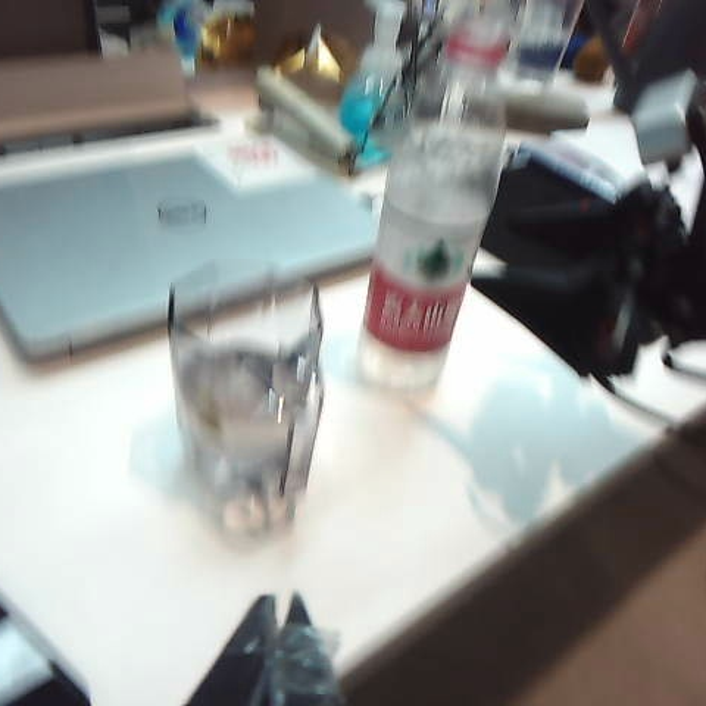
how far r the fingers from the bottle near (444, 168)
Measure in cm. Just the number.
30.8
